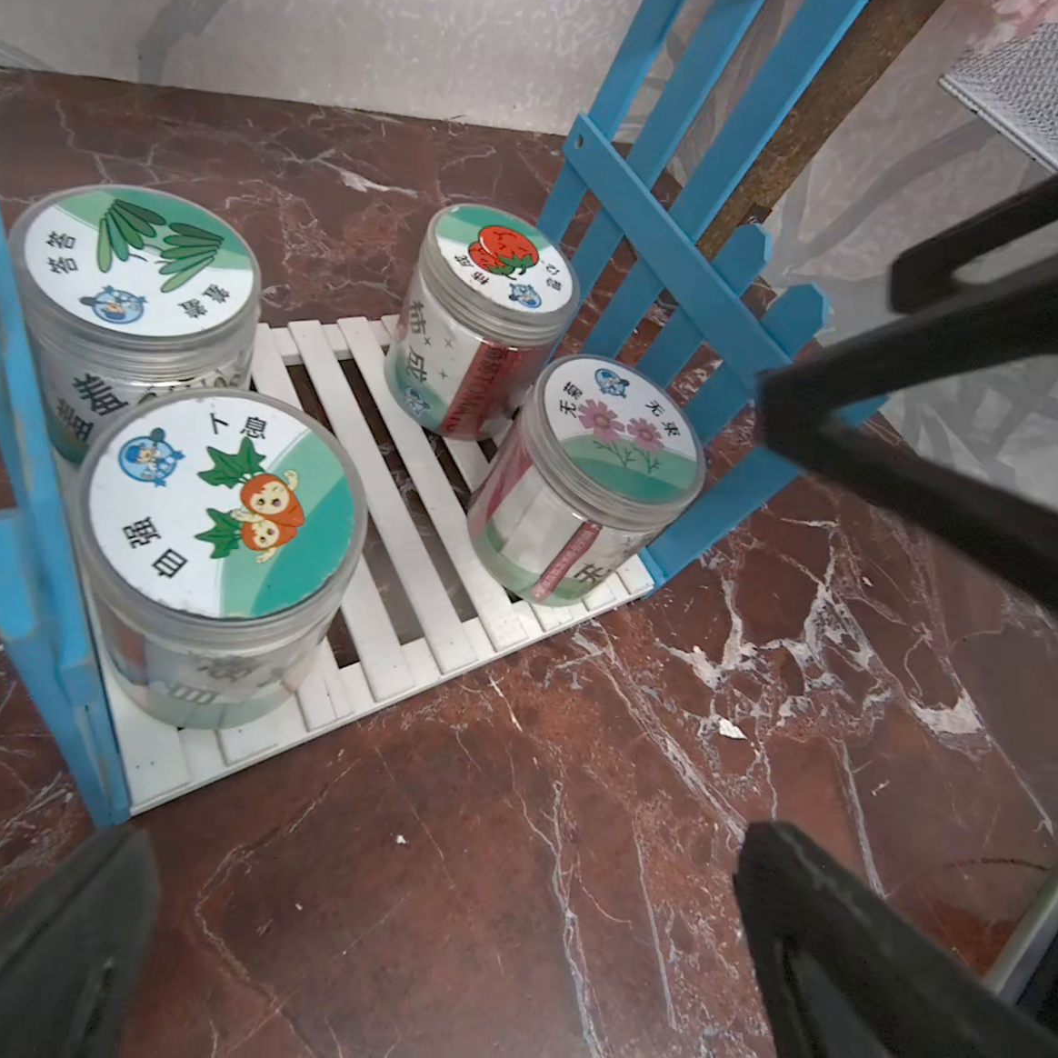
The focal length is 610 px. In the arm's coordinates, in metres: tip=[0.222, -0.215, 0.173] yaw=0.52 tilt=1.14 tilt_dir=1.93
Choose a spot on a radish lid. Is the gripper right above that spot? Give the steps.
Radish lid: pixel (223, 504)
Going straight down, the gripper lands at: (289, 938)
Offset right in the image ≈ -0.049 m
Offset up in the image ≈ 0.094 m
Image right, in the arm's axes = (cos(yaw), sin(yaw)) = (cos(0.52), sin(0.52)) = (0.868, 0.497)
Image up, in the arm's axes = (-sin(yaw), cos(yaw)) = (-0.497, 0.868)
Move = offset right × image right + offset up × image up = -0.049 × (0.868, 0.497) + 0.094 × (-0.497, 0.868) = (-0.089, 0.057) m
Goal = tip + move = (0.222, -0.215) + (-0.089, 0.057) = (0.133, -0.158) m
Length of the move = √((-0.089)² + 0.057²) = 0.106 m
Lined up (within 0.02 m)? 0.106 ≥ 0.02, so no
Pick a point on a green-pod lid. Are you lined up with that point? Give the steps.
Green-pod lid: pixel (134, 260)
Going straight down, the gripper lands at: (289, 938)
Offset right in the image ≈ -0.098 m
Offset up in the image ≈ 0.184 m
Image right, in the arm's axes = (cos(yaw), sin(yaw)) = (cos(0.52), sin(0.52)) = (0.868, 0.497)
Image up, in the arm's axes = (-sin(yaw), cos(yaw)) = (-0.497, 0.868)
Move = offset right × image right + offset up × image up = -0.098 × (0.868, 0.497) + 0.184 × (-0.497, 0.868) = (-0.177, 0.111) m
Goal = tip + move = (0.222, -0.215) + (-0.177, 0.111) = (0.045, -0.104) m
Length of the move = √((-0.177)² + 0.111²) = 0.209 m
Lined up (within 0.02 m)? 0.209 ≥ 0.02, so no
